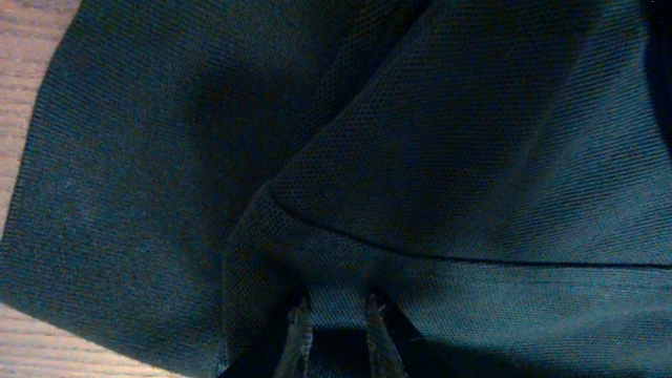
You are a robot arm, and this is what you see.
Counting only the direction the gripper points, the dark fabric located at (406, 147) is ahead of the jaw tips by 0.012 meters.
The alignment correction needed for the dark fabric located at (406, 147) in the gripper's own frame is 0.018 meters right and 0.044 meters up.
